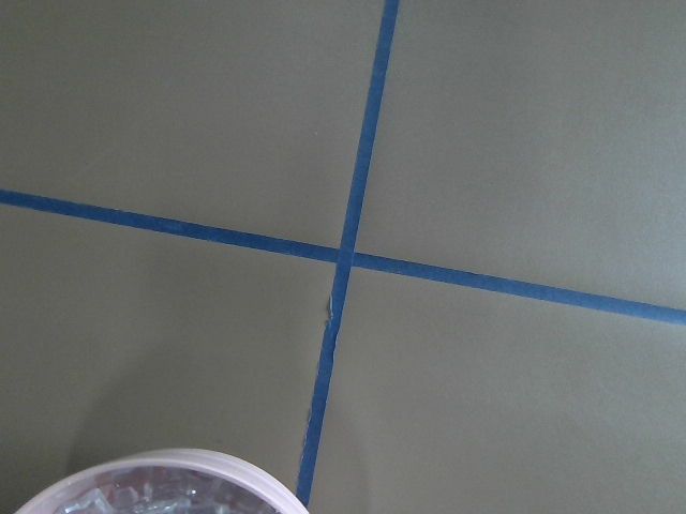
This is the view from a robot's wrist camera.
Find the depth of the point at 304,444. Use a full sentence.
The photo places the point at 304,444 at a depth of 340 mm.
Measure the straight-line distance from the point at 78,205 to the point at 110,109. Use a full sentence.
The distance from the point at 78,205 to the point at 110,109 is 71 mm.
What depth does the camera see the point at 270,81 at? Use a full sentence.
The distance from the camera to the point at 270,81 is 350 mm.
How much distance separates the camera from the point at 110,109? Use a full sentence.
The camera's distance to the point at 110,109 comes out to 351 mm.
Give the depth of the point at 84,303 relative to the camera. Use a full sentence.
The z-distance from the camera to the point at 84,303 is 345 mm.
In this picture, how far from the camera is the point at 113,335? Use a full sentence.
Along the camera's viewing axis, the point at 113,335 is 344 mm out.
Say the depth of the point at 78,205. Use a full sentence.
The distance between the lens and the point at 78,205 is 348 mm.
